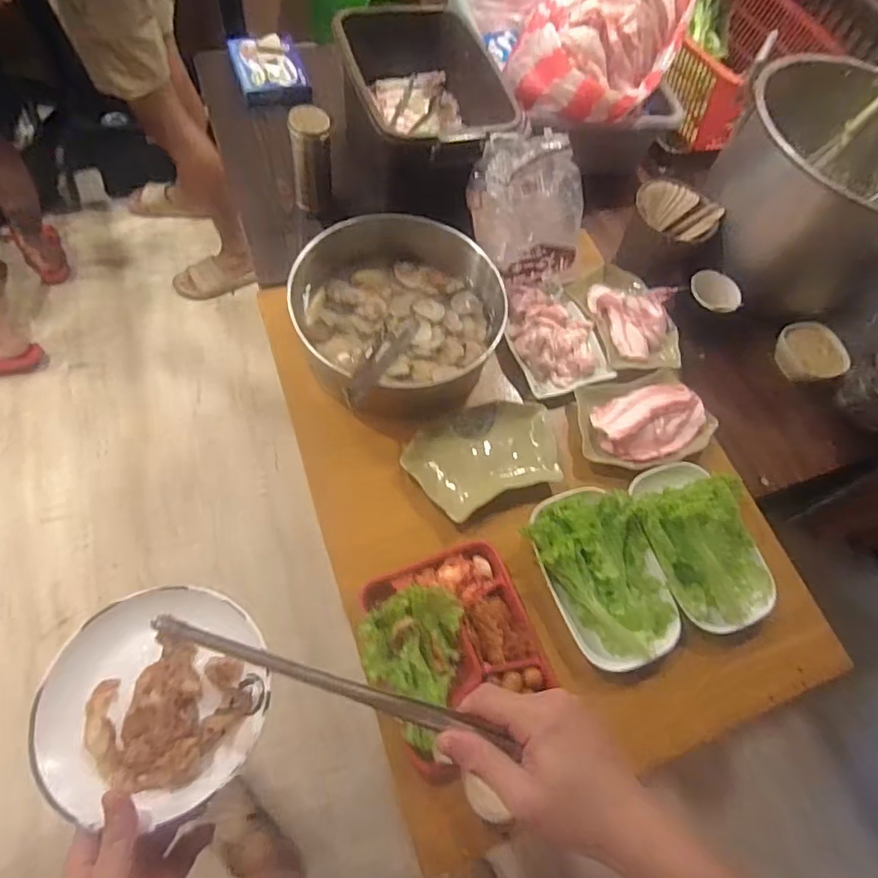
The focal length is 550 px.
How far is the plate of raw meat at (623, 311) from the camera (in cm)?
92.3
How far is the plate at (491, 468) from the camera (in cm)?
77.9
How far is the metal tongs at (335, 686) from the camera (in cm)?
38.7
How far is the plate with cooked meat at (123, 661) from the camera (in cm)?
43.6
